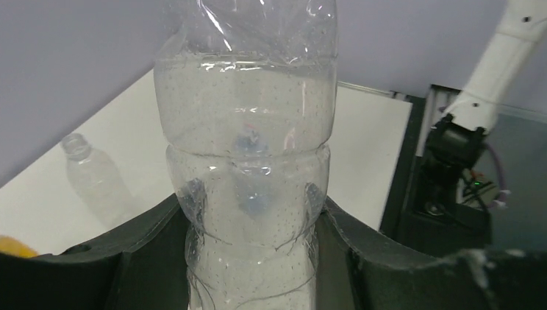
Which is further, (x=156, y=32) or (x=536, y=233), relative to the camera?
(x=156, y=32)

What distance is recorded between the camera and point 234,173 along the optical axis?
89mm

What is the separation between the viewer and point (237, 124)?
0.087 meters

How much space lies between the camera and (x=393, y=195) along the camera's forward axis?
0.593 metres

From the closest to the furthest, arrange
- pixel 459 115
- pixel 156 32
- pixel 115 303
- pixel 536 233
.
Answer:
pixel 115 303 → pixel 459 115 → pixel 536 233 → pixel 156 32

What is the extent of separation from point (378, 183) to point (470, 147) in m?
0.170

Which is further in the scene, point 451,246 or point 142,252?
point 451,246

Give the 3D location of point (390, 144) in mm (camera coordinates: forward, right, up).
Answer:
(682, 249, 22)

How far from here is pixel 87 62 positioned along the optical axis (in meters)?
0.721

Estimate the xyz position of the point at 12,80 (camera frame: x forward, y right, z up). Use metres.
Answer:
(0.586, -0.500, 0.142)

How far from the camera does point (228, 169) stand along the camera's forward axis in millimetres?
89

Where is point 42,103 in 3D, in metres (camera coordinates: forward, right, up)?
(0.653, -0.490, 0.109)

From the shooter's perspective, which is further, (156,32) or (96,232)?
(156,32)

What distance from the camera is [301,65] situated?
8.9cm

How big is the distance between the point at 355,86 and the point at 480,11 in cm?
30.7

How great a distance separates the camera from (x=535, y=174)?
0.622 m

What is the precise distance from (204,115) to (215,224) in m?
0.031

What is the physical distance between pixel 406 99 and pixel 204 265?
810mm

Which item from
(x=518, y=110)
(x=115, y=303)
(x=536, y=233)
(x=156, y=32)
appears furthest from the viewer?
(x=156, y=32)

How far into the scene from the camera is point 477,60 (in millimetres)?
719

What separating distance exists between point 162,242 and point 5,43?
0.695 m

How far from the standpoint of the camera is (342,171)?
632 mm

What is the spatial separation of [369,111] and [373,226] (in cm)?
31.3
